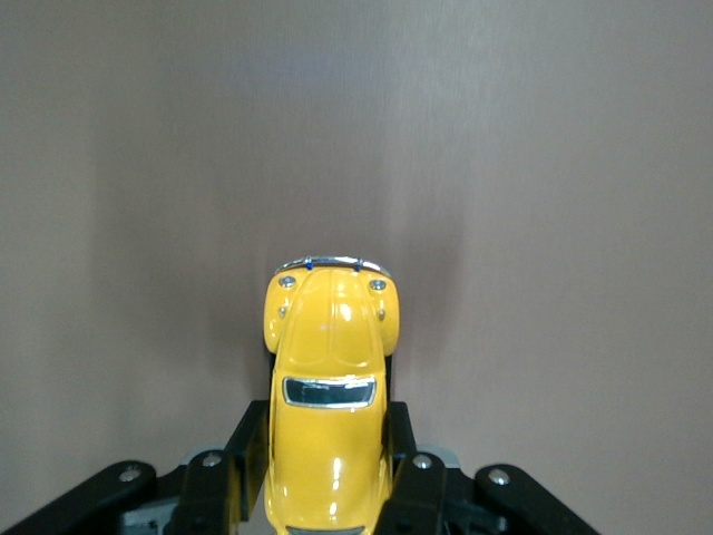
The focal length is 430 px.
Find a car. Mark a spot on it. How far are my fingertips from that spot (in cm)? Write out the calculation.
Where the fingertips would meet: at (330, 426), depth ≈ 16.4 cm
Car: at (330, 329), depth ≈ 13.6 cm
Ahead = object depth − fingertip depth = 13.6 − 16.4 = -2.8 cm
Right of the fingertips ≈ 0.2 cm
Down from the fingertips ≈ -4.1 cm
Distance = √(ahead² + right² + down²) = √((-2.8)² + 0.2² + (-4.1)²) = 5.0 cm
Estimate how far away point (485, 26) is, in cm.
15.2
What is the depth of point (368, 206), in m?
0.156
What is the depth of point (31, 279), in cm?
15.3
